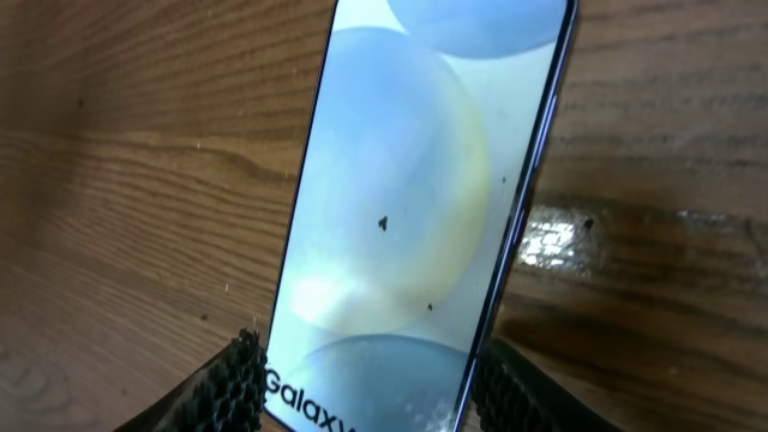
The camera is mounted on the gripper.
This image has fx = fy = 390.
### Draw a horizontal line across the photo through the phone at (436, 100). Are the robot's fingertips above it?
No

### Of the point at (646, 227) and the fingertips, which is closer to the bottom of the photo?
The fingertips

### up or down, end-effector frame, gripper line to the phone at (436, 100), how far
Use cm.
Up by 5.5 cm

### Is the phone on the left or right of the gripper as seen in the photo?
Right

